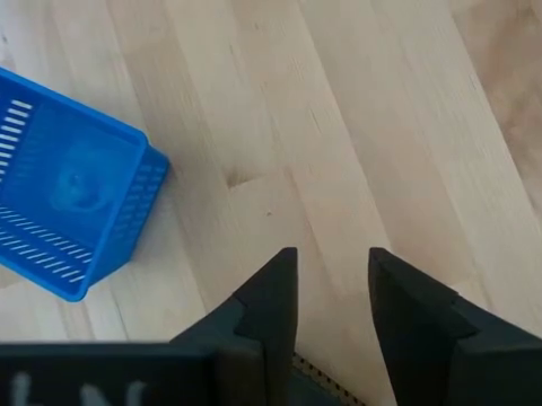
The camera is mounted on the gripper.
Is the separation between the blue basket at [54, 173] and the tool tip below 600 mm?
yes
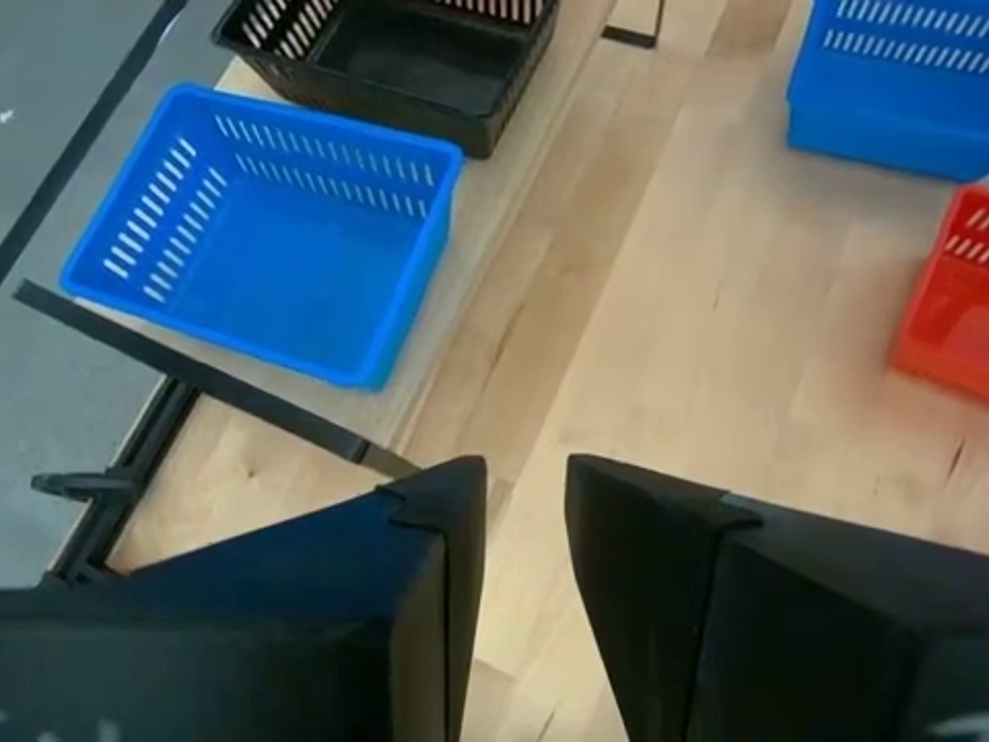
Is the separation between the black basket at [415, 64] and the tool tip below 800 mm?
yes
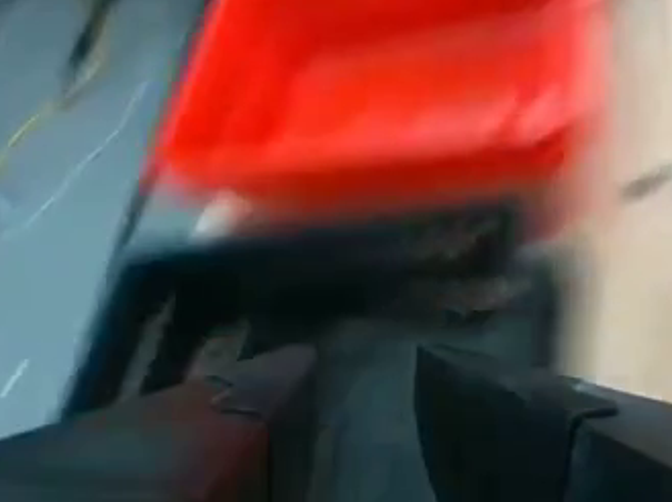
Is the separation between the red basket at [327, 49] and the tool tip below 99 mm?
no
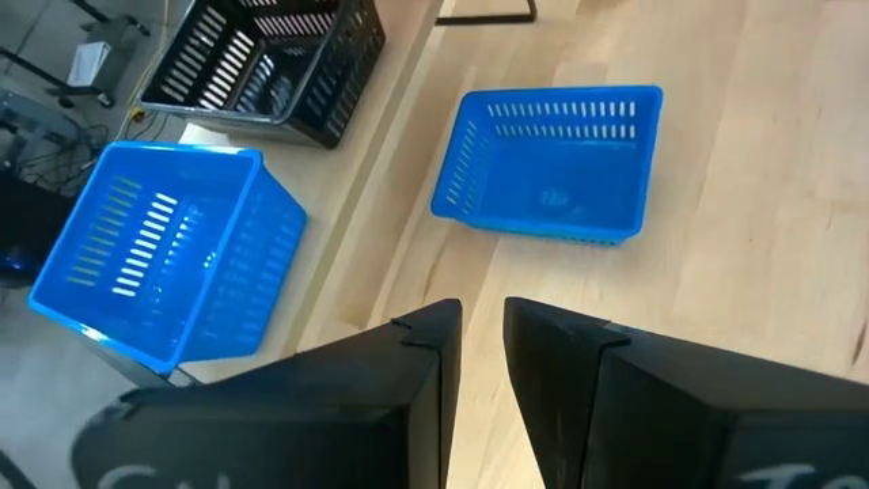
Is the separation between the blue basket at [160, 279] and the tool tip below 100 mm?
no
